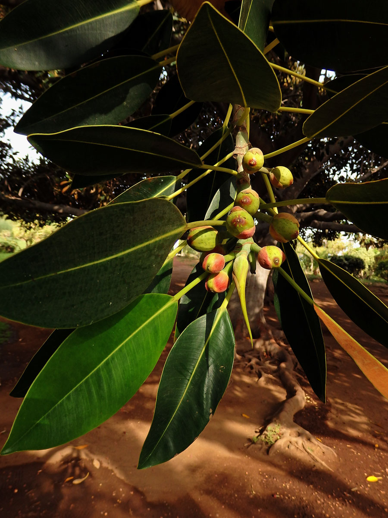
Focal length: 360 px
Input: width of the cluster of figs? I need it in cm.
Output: 7 cm
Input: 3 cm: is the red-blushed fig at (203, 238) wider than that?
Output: no
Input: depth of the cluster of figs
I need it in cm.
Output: 25 cm
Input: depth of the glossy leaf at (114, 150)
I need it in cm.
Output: 25 cm
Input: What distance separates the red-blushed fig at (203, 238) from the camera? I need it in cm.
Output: 27 cm
